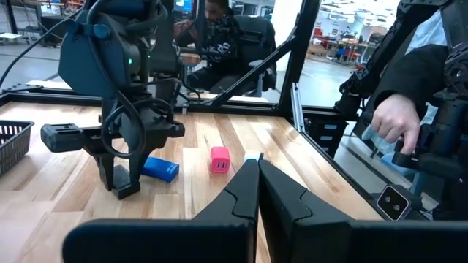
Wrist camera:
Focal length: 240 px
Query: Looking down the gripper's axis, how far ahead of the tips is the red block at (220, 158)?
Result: 28.1cm.
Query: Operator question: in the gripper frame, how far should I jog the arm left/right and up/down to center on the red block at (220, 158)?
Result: Left 3.7cm, down 12.8cm.
